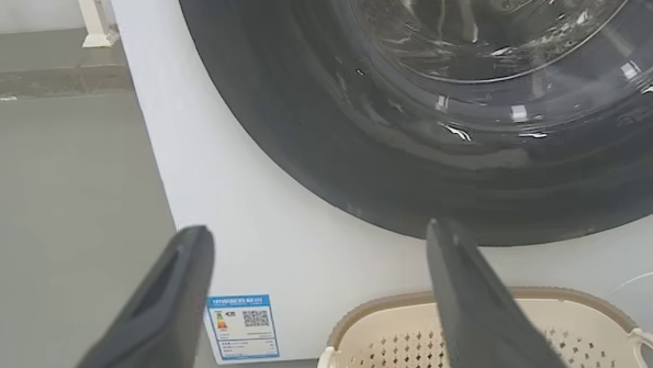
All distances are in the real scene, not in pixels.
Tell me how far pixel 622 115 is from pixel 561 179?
0.224 feet

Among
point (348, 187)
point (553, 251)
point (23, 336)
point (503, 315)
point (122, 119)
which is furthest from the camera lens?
point (122, 119)

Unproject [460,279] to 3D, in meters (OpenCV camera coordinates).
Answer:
(0.023, 0.016, 0.094)

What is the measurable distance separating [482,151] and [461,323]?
1.170ft

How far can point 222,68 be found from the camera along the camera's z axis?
1.198ft

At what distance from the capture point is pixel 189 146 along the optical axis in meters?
0.435

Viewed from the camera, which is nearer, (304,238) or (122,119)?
(304,238)

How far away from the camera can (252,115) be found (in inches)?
15.26

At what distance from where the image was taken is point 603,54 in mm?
431

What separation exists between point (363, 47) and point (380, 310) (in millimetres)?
260

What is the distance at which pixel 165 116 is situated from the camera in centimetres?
41.7

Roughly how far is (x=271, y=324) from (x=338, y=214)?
164 mm

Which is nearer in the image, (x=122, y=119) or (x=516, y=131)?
(x=516, y=131)

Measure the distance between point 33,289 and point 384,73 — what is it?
0.596 metres

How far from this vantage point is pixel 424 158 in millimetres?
420

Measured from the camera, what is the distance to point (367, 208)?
44.3 centimetres

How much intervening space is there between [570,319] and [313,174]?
1.004 feet

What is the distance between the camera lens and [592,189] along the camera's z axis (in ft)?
1.417

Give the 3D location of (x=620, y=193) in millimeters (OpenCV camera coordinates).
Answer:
(235, 8, 433)

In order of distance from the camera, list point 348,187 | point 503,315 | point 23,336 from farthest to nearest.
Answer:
point 23,336
point 348,187
point 503,315

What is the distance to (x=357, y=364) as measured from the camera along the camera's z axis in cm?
54.5

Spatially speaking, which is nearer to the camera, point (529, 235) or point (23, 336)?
point (529, 235)

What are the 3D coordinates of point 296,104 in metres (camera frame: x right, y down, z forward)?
(-0.022, -0.056, 0.386)
